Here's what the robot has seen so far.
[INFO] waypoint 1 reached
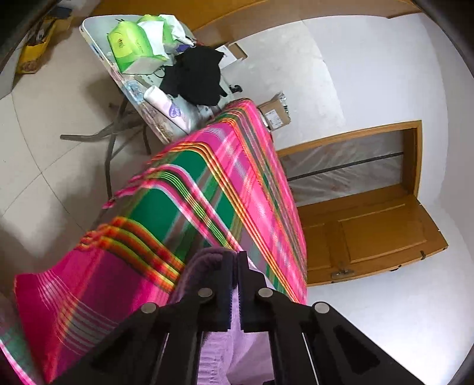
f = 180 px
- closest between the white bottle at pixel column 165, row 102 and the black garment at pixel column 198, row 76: the white bottle
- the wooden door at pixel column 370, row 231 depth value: 49.7 inches
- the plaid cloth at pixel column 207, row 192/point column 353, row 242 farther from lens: point column 353, row 242
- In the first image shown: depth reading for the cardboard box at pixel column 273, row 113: 43.4 inches
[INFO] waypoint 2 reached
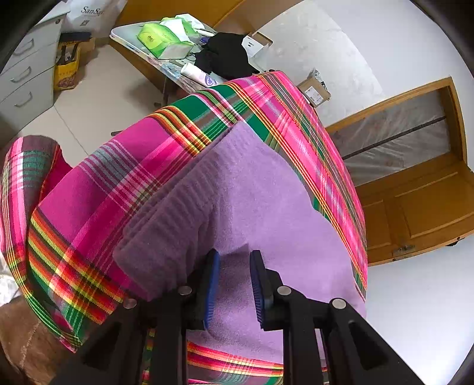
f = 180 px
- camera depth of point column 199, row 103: 6.6 inches
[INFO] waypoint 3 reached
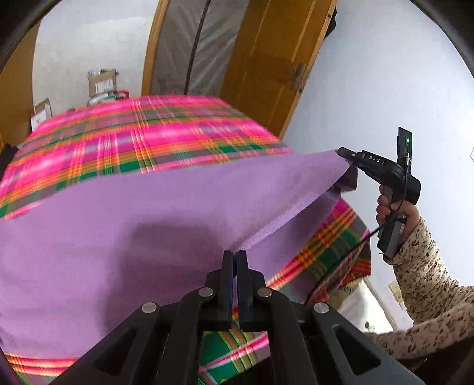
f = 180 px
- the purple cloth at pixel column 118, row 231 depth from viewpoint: 6.3 inches
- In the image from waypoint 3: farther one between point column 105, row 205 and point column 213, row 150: point column 213, row 150
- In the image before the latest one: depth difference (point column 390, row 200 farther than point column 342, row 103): 6.1 inches
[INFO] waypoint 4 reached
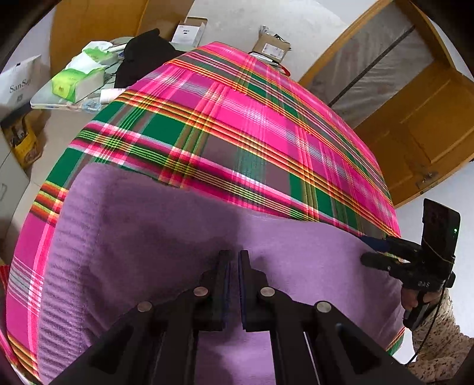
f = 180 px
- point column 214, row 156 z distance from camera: 6.9 inches
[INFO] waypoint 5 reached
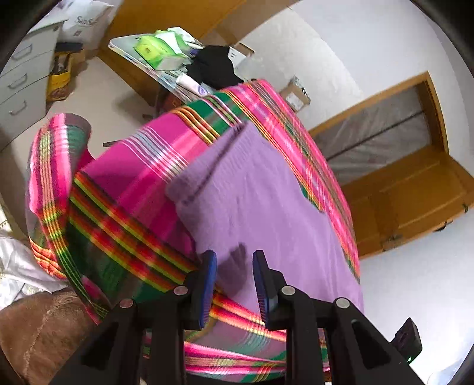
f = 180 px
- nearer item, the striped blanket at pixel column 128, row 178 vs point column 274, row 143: the striped blanket at pixel column 128, row 178
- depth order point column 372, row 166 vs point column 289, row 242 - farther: point column 372, row 166
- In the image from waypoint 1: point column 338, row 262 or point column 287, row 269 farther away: point column 338, row 262
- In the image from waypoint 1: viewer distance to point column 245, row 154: 13.1 inches
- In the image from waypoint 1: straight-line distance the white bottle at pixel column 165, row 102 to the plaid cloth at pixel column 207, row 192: 9.2 inches
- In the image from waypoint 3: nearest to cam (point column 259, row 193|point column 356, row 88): point column 259, row 193
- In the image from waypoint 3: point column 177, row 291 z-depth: 5.4 inches
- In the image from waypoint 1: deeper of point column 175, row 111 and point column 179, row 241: point column 175, row 111
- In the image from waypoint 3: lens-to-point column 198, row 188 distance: 8.7 inches
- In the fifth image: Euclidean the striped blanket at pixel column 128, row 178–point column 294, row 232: 7.3 inches
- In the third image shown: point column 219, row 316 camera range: 2.6 inches
